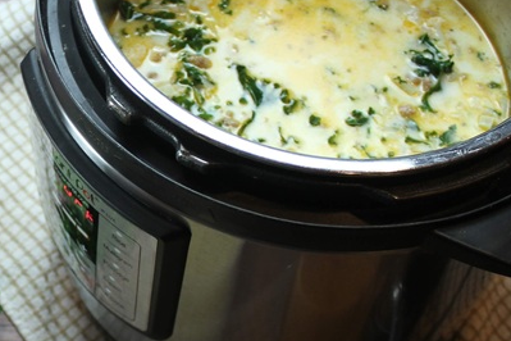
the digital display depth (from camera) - 0.889 m.
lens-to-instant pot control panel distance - 0.870 m.
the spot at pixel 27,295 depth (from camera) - 1.053 m.
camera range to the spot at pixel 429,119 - 0.882 m.
